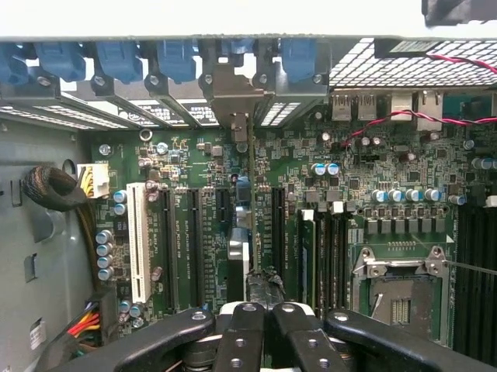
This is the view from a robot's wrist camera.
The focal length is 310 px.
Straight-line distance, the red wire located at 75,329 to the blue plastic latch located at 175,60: 17.7 cm.
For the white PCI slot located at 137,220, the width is 1.3 cm.
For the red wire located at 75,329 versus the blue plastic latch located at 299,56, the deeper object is the red wire.
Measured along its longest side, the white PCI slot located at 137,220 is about 8.6 cm.
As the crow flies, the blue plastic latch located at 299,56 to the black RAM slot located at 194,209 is 14.3 cm.
